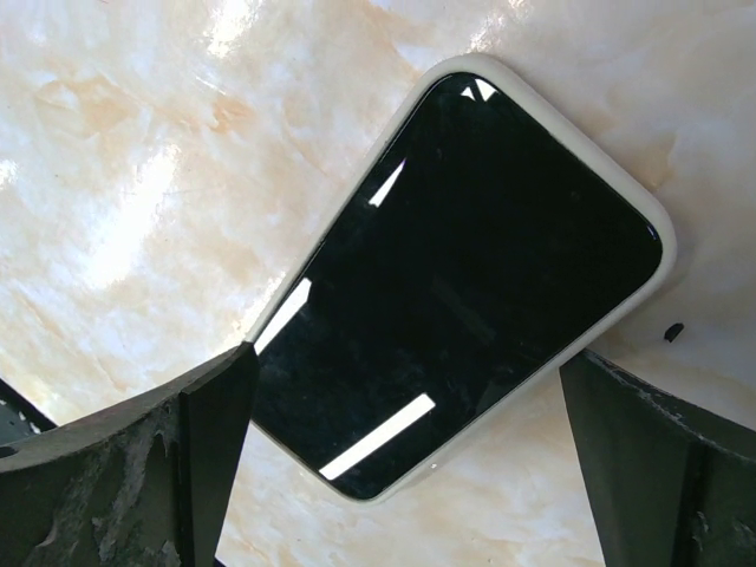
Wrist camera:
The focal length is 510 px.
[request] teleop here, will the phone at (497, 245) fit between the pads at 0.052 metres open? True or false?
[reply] false
